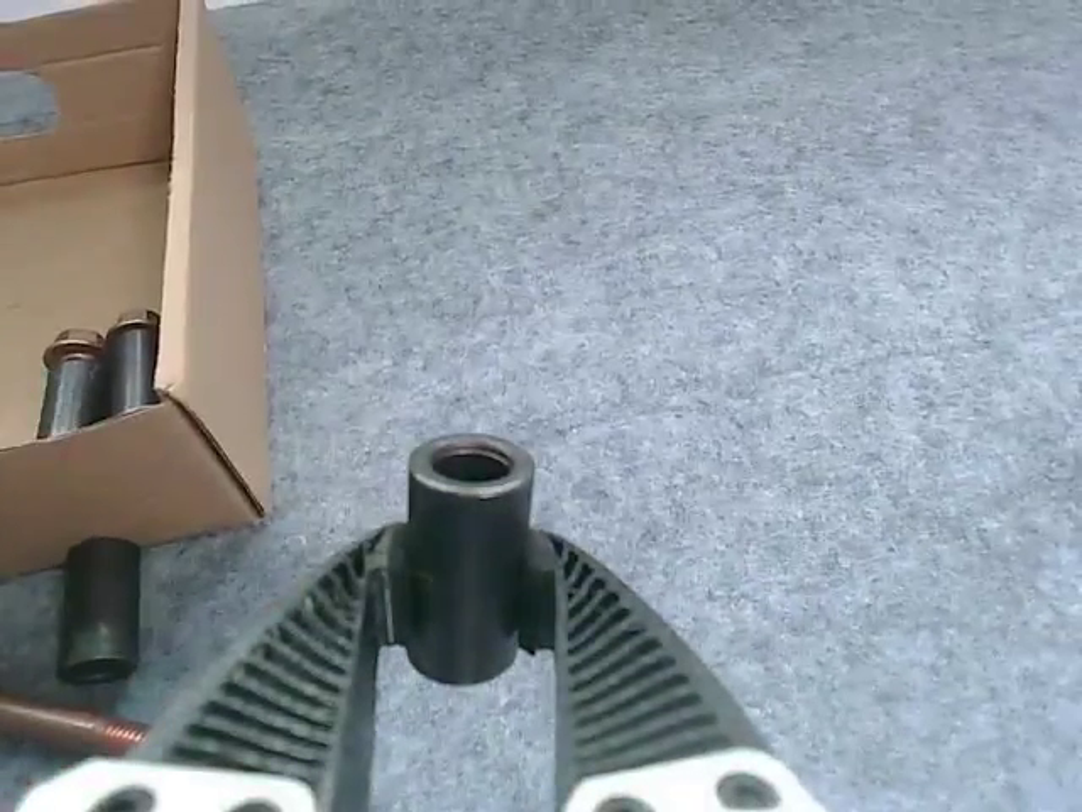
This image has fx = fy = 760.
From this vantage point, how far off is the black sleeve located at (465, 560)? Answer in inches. The camera is separated from the black sleeve located at (465, 560) by 4.3 in.
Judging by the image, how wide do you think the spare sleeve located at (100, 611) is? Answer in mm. The width across the spare sleeve located at (100, 611) works out to 19 mm.
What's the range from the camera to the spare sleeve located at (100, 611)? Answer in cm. Looking through the camera, the spare sleeve located at (100, 611) is about 19.6 cm away.
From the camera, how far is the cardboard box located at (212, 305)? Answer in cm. The range from the camera to the cardboard box located at (212, 305) is 21.3 cm.
